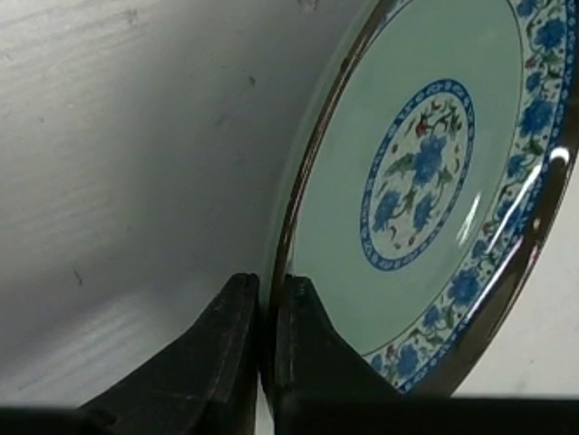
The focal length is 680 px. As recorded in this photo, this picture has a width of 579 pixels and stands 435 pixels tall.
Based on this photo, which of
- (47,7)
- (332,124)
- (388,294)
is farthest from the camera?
(388,294)

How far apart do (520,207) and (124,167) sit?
0.132 m

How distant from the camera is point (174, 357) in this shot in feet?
0.317

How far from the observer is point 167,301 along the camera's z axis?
16.6 centimetres

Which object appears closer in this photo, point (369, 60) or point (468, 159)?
point (369, 60)

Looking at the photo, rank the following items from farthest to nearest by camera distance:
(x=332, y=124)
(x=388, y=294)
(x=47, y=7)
(x=388, y=294) > (x=332, y=124) > (x=47, y=7)

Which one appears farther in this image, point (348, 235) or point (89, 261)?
point (348, 235)

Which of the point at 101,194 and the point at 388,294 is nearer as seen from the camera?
the point at 101,194

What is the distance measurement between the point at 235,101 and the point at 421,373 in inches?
4.08

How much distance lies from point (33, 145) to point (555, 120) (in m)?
0.158

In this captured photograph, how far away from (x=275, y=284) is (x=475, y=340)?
4.47 inches

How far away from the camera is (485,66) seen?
192 mm

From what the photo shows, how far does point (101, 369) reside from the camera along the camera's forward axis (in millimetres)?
160

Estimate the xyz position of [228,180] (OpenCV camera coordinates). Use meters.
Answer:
(-0.015, -0.009, 0.168)

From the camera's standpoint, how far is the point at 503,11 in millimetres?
186

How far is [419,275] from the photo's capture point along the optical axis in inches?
8.08

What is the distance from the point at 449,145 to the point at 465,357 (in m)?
0.071

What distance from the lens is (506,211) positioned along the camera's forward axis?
21.9 centimetres

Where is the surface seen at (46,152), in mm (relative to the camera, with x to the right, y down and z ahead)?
(-51, -14, 142)

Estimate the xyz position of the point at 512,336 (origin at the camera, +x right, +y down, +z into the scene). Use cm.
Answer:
(8.2, 4.4, 25.0)

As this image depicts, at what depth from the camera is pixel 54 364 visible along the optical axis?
0.504ft

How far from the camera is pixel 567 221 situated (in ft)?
0.828

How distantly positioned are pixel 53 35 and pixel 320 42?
67 millimetres
